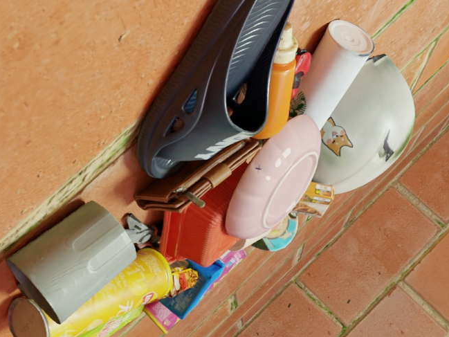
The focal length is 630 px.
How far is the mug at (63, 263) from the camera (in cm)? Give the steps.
Opposite edges: (27, 297), (116, 219)
Physical size across the view: about 12.3 cm
Size in the image = sqrt((116 - 27)^2 + (297 - 219)^2) = 118 px
Distance = focal length * physical size / size in the image = 630 * 12.3 / 118 = 65.7 cm
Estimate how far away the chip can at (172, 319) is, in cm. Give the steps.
Opposite edges: (161, 330), (244, 250)
Physical size across the view: about 21.4 cm
Size in the image = sqrt((244 - 161)^2 + (330 - 250)^2) = 115 px
Distance = focal length * physical size / size in the image = 630 * 21.4 / 115 = 117.2 cm
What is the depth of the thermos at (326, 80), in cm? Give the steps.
Opposite edges: (348, 21), (295, 116)
Physical size across the view: about 15.2 cm
Size in the image = sqrt((348 - 295)^2 + (116 - 21)^2) = 109 px
Distance = focal length * physical size / size in the image = 630 * 15.2 / 109 = 87.9 cm
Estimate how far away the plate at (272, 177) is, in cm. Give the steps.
Opposite edges: (314, 121), (232, 236)
Physical size across the view: about 18.9 cm
Size in the image = sqrt((314 - 232)^2 + (236 - 121)^2) = 141 px
Distance = focal length * physical size / size in the image = 630 * 18.9 / 141 = 84.4 cm
